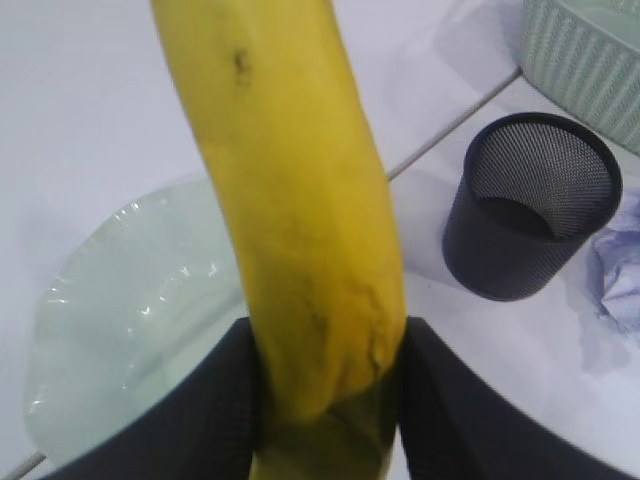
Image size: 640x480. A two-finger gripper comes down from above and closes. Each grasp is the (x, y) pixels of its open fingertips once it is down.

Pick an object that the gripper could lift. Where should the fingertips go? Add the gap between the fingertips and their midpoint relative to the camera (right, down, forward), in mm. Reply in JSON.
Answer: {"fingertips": [[459, 160], [602, 237]], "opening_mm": 90, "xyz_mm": [122, -16, 292]}

